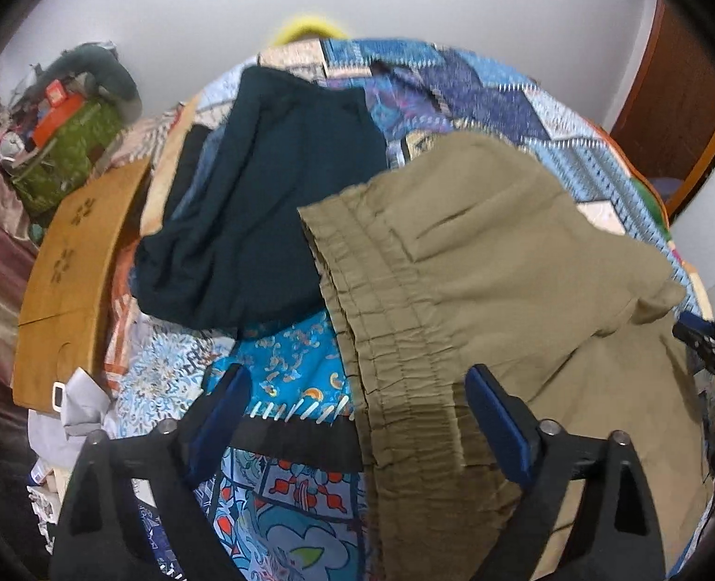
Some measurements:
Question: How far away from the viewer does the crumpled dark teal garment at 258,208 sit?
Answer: 26.0 cm

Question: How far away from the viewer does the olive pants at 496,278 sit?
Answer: 16.4 cm

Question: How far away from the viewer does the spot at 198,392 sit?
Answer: 21.9 cm

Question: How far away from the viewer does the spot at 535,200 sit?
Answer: 18.4 cm

